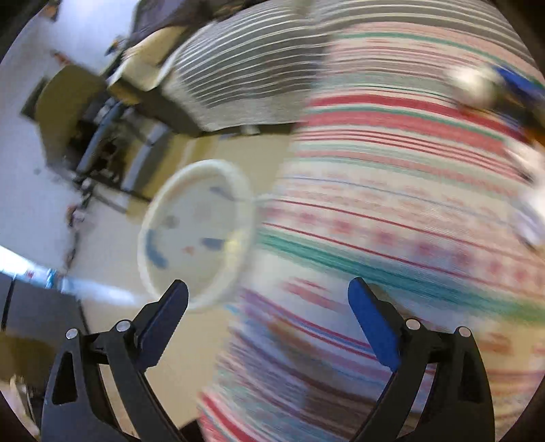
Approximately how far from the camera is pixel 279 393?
11.0 centimetres

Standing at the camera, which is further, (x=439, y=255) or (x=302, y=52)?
(x=302, y=52)

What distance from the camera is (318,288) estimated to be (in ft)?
0.412

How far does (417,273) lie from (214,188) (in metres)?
0.271

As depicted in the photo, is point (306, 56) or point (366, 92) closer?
point (366, 92)

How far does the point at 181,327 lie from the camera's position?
0.614 m

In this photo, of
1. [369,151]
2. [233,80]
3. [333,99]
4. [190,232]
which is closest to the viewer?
[369,151]

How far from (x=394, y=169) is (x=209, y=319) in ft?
2.020

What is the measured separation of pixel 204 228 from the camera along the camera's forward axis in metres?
0.353

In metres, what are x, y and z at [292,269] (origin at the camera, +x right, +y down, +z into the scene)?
(0.016, 0.031, 0.140)

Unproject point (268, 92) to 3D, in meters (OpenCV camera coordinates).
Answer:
(-0.001, -0.332, 0.451)

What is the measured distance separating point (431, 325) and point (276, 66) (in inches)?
19.57

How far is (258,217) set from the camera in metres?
0.192

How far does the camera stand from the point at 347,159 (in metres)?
0.145

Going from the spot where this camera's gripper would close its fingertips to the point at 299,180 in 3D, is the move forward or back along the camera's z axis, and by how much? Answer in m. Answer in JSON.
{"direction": "forward", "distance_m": 0.036}

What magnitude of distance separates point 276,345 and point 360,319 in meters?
0.064

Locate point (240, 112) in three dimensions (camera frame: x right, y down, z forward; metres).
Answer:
(-0.087, -0.347, 0.578)

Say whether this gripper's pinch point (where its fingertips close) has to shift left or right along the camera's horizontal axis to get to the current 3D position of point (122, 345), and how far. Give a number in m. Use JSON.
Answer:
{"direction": "left", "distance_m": 0.053}

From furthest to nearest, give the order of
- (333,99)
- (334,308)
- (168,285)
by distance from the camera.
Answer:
(168,285), (333,99), (334,308)

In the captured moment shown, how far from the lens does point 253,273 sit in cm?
16.1

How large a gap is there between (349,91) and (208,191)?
0.759 ft

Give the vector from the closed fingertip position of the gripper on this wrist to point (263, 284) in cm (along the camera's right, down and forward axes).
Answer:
(-0.5, 0.7, 2.0)

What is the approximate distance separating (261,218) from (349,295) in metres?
0.109

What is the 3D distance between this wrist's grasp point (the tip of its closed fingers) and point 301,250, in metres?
0.031

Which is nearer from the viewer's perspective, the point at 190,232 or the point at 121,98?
the point at 190,232

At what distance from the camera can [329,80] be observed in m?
0.189

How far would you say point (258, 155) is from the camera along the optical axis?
0.659 meters
